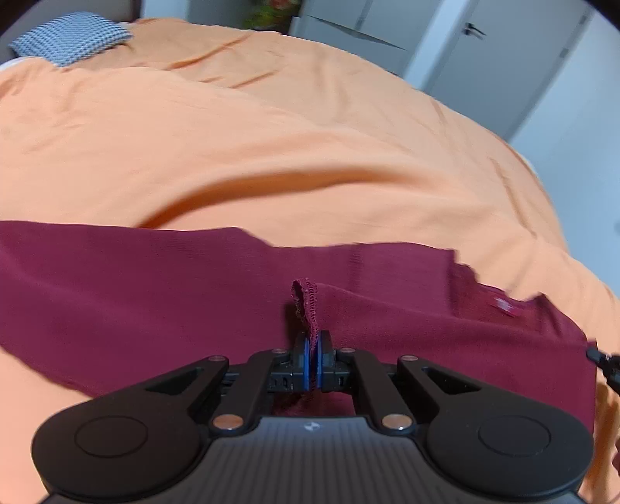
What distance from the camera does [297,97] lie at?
24.31 inches

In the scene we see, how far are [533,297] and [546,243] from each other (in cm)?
14.6

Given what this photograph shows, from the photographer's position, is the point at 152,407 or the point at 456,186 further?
the point at 456,186

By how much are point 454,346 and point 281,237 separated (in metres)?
0.157

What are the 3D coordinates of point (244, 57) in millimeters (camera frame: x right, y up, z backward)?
(-223, 667, -702)

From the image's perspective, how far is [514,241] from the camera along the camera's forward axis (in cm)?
32.0

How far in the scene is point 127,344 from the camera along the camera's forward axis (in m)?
0.145

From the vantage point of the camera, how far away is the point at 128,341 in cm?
14.6

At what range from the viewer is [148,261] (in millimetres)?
176

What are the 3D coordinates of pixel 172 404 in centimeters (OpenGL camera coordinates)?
(-3.9, -3.6, -6.5)

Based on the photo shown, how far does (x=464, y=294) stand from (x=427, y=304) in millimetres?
50

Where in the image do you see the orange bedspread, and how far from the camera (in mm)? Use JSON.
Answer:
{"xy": [271, 155], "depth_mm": 254}

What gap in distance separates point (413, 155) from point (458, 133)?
0.380 m

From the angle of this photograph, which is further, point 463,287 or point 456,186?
point 456,186

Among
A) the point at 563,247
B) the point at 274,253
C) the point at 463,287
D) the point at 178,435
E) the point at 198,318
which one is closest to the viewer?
the point at 178,435

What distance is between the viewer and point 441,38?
4.775 ft

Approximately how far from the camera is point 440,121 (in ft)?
2.642

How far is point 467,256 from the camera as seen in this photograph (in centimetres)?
28.0
